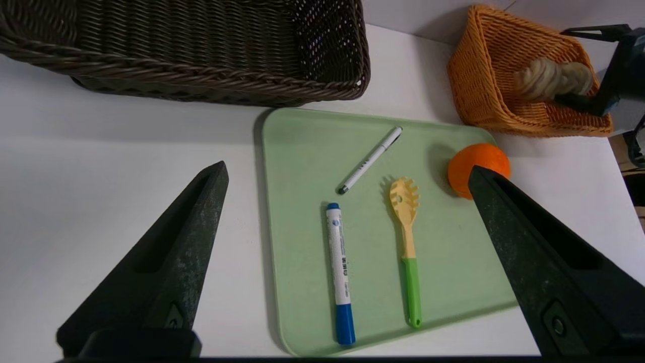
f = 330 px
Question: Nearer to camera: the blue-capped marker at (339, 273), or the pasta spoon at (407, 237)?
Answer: blue-capped marker

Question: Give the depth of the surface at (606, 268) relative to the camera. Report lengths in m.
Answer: 0.073

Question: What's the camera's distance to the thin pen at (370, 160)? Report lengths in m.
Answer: 0.407

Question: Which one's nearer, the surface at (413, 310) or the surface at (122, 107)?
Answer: surface at (122, 107)

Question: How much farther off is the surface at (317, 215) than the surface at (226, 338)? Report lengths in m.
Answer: 0.071

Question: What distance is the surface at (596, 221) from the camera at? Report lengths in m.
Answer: 0.599

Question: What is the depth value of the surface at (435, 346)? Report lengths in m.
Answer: 0.378

